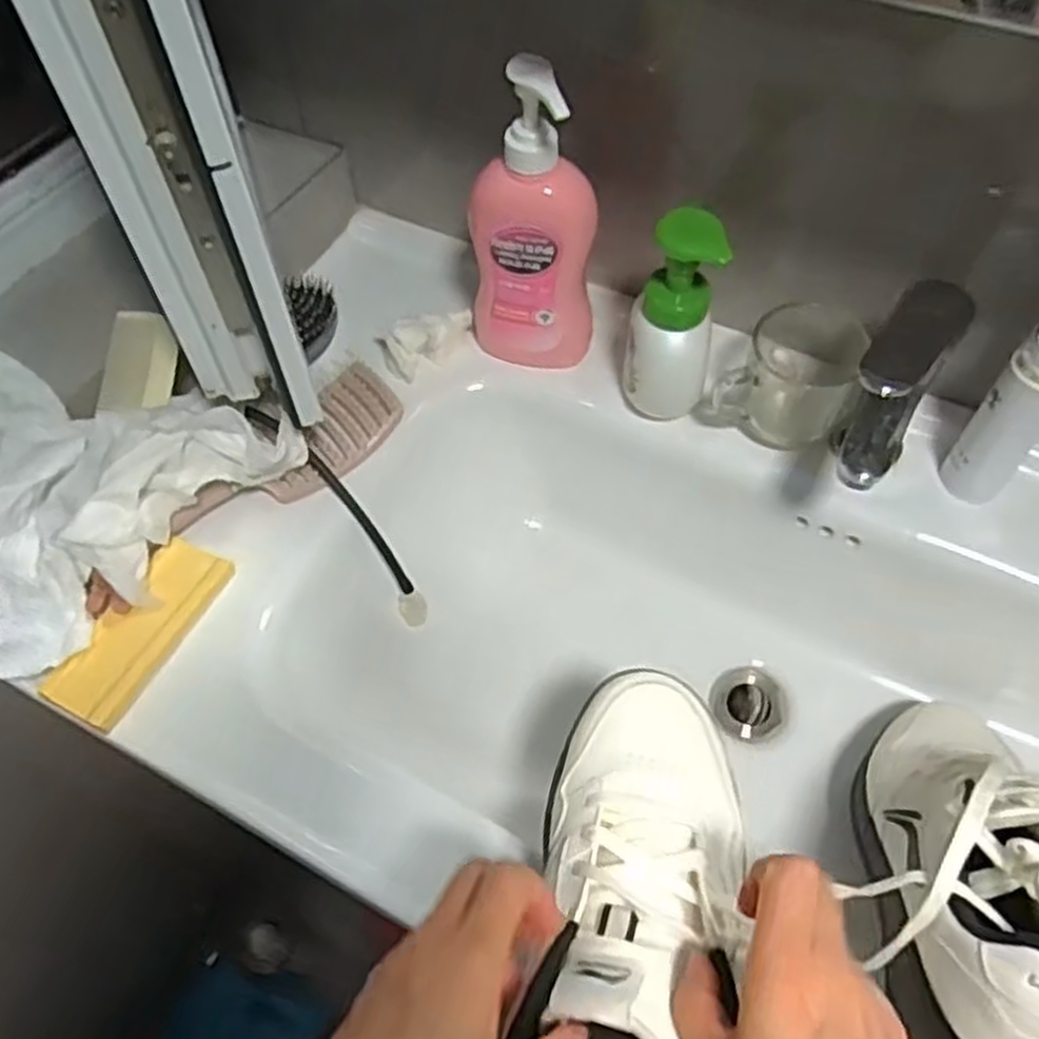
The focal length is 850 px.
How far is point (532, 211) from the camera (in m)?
0.581
